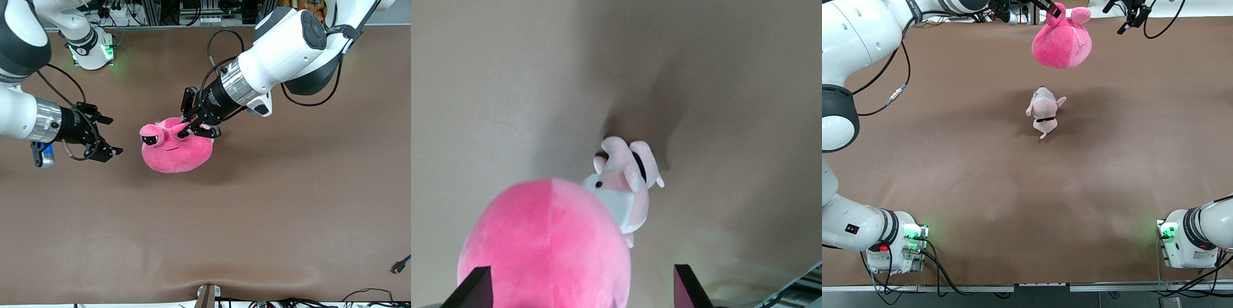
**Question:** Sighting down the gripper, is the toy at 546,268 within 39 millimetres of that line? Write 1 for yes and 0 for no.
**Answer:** 1

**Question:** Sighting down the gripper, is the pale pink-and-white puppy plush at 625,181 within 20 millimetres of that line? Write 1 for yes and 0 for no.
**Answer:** 0

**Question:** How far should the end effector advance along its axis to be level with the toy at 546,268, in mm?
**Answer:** ~14 millimetres

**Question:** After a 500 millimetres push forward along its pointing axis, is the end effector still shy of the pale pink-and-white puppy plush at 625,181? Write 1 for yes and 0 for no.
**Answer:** 0

